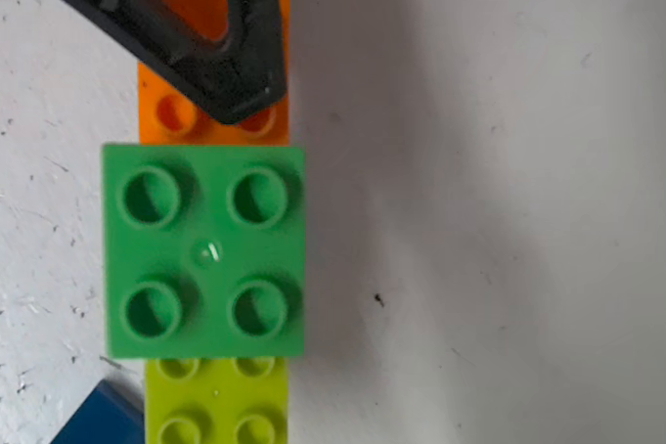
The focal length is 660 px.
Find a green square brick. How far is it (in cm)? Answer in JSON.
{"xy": [206, 209], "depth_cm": 11.9}
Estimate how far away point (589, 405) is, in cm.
21.4
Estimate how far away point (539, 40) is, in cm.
20.0
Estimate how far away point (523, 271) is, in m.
0.21
